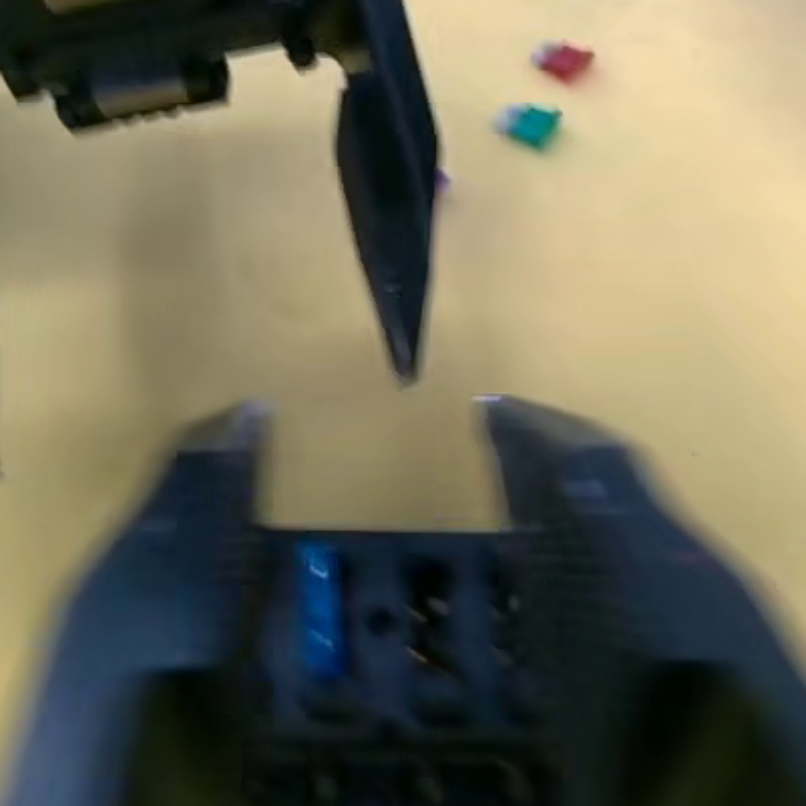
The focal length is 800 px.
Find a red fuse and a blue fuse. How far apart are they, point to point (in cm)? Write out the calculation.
Red fuse: at (561, 59), depth ≈ 28.4 cm
Blue fuse: at (320, 601), depth ≈ 13.3 cm
Gap in the image plane ≈ 17.3 cm
Depth gap = 28.4 - 13.3 = 15.1 cm
Straight-line distance = √(gap in the image plane² + depth gap²) = √(17.3² + 15.1²) = 23.0 cm
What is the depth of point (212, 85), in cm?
17.3
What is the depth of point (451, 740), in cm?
12.5
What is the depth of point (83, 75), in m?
0.160
